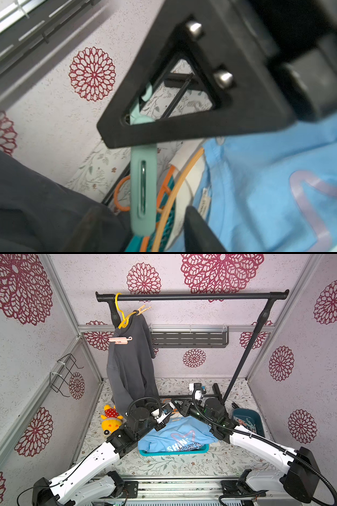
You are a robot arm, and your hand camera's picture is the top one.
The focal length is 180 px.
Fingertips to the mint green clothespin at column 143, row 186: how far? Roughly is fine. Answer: 2 centimetres
